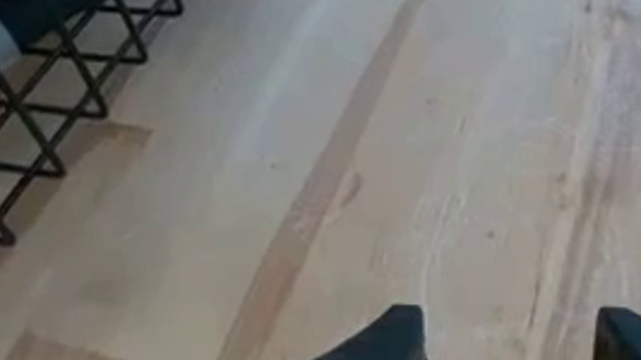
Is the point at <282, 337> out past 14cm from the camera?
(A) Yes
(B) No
A

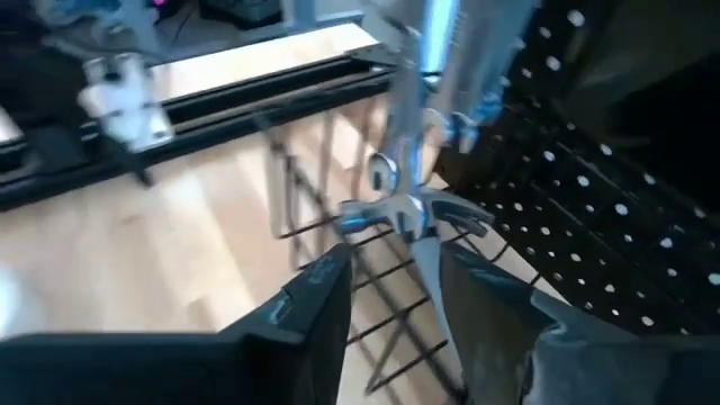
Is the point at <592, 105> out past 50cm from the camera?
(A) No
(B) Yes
A

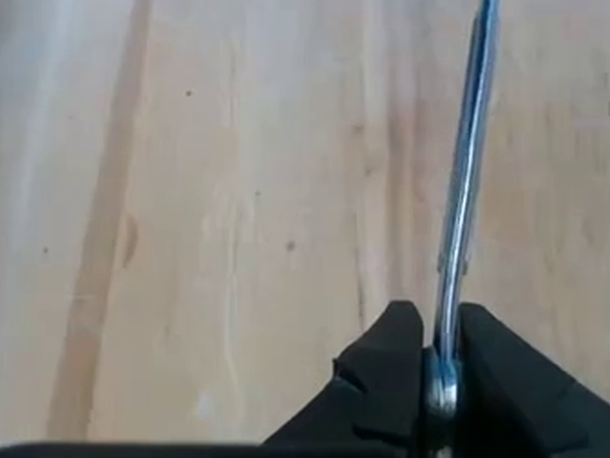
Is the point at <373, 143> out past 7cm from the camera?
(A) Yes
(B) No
A

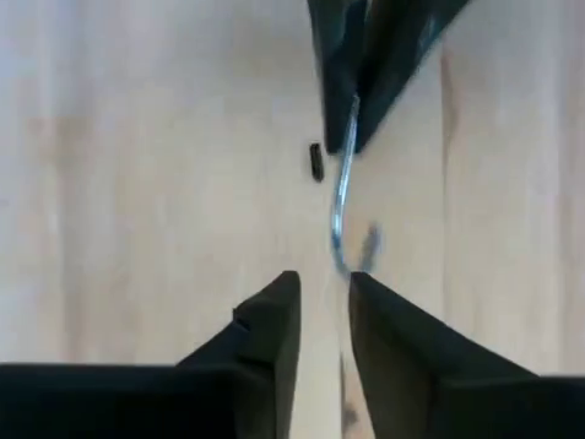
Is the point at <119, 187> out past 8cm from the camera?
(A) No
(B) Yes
B

